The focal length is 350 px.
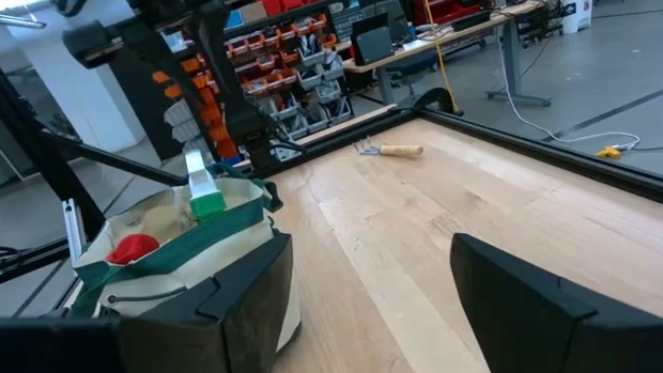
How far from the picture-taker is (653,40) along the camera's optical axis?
328.7cm

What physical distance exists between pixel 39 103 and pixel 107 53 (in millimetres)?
5936

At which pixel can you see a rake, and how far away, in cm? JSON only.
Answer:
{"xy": [389, 151], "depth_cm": 64.0}

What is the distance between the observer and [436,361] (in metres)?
0.27

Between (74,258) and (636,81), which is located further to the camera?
(636,81)

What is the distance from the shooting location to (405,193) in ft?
1.67

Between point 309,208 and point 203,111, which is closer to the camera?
point 309,208

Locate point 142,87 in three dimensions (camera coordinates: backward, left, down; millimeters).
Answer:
(-4353, 2385, -1256)

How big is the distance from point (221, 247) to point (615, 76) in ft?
12.06

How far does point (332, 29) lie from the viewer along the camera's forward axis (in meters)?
2.31

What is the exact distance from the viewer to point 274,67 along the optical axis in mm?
2337

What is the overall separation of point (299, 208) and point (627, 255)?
0.42m

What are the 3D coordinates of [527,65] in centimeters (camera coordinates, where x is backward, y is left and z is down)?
(-374.8, -217.0, -133.6)

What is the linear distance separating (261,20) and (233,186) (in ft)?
6.95

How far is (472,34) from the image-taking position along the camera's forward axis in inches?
95.61

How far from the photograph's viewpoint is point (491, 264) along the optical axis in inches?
3.19

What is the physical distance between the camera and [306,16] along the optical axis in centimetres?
221.9

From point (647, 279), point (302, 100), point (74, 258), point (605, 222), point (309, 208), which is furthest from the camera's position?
point (302, 100)
